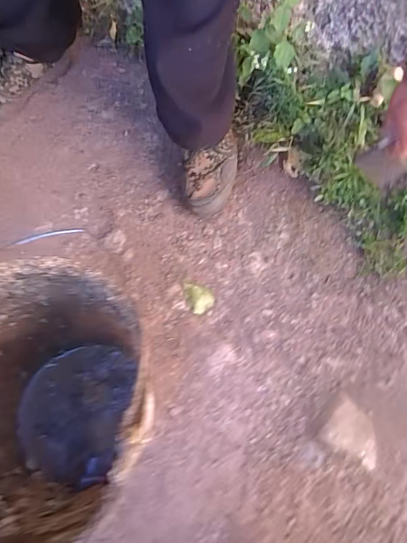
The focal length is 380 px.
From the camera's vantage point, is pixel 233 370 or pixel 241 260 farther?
pixel 241 260

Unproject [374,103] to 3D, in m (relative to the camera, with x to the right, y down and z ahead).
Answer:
(0.271, -0.266, 0.594)

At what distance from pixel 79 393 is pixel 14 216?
0.318 m

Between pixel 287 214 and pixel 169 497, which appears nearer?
pixel 169 497

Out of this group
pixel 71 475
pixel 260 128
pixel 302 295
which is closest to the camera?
pixel 71 475

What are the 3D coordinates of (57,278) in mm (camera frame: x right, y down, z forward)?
(-152, 7, 391)

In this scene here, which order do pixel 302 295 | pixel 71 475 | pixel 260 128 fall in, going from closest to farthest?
pixel 71 475
pixel 302 295
pixel 260 128

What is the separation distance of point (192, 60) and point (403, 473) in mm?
574

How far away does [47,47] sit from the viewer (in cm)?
62.7

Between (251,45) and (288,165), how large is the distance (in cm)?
19.5

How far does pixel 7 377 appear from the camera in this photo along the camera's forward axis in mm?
499

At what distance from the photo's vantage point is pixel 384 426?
1.603 feet

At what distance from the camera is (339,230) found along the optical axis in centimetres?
59.4

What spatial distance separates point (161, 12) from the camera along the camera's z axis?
0.431 meters

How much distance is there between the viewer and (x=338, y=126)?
61.7cm

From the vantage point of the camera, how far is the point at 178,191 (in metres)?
0.640

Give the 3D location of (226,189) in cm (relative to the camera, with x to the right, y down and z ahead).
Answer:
(3.7, -13.1, 60.2)

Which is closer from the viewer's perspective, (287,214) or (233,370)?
(233,370)

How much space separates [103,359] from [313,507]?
330mm

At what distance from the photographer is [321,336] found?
544 mm

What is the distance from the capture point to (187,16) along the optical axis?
416 mm

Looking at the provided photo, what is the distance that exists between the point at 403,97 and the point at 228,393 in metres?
0.411

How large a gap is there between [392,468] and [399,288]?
24.5cm
